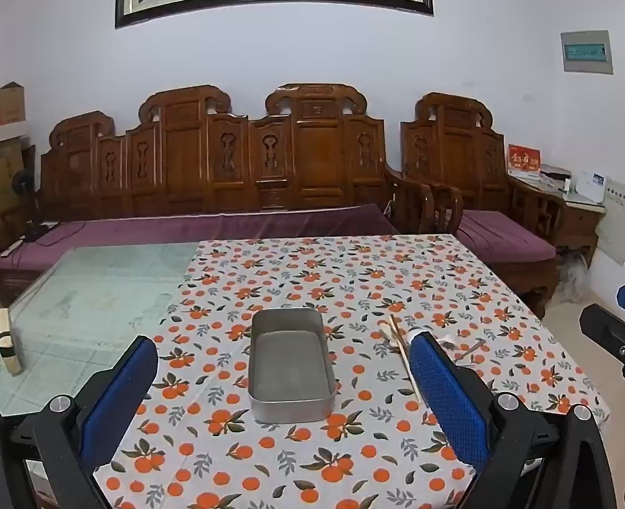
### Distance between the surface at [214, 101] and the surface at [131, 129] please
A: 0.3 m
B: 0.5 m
B: 0.5 m

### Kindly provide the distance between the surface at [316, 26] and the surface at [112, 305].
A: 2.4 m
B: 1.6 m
B: 1.6 m

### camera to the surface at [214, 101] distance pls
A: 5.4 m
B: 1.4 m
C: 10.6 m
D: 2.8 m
B: 1.4 m

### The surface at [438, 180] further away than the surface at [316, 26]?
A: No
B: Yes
B: Yes

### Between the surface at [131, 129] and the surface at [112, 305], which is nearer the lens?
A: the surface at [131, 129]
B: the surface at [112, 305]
B: the surface at [112, 305]

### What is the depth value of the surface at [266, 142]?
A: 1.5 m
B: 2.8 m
A: 1.5 m

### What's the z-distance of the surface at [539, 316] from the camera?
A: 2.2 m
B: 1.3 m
B: 1.3 m

